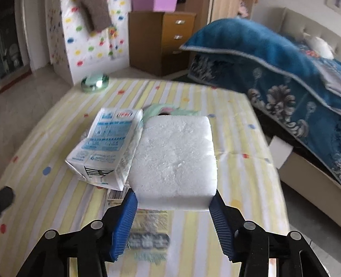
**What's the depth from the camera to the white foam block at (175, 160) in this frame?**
Approx. 12 centimeters

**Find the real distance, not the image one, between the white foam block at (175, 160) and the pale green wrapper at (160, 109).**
Approx. 17 centimeters

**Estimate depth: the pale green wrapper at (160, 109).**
Approx. 28 centimeters

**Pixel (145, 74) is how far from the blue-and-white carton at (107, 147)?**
Approx. 137 centimeters

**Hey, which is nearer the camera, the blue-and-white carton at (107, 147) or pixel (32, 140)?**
The blue-and-white carton at (107, 147)

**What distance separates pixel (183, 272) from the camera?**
Approx. 12 centimeters

